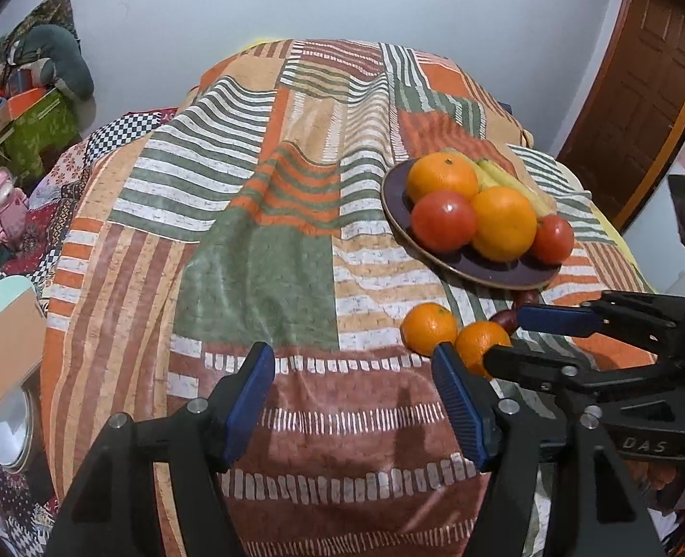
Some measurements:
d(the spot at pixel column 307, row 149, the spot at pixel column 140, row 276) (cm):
22
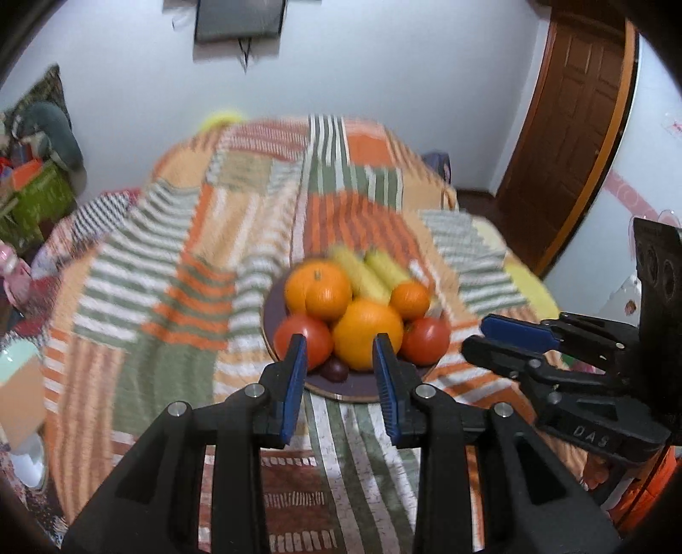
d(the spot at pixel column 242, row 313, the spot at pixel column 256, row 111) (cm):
123
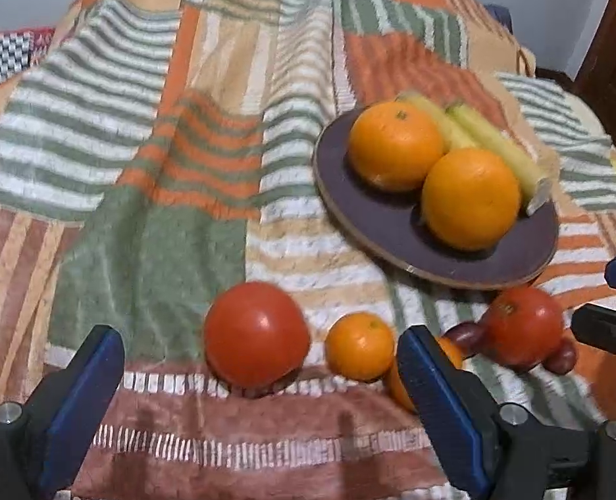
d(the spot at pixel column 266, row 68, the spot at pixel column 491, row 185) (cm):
25
